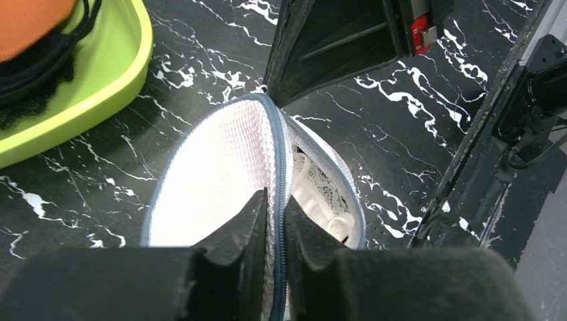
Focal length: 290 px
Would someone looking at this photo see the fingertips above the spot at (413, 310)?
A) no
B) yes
B) yes
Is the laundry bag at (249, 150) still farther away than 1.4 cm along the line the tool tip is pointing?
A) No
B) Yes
B) Yes
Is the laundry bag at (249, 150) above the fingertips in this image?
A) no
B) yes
B) yes
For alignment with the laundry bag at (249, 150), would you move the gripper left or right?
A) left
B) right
A) left
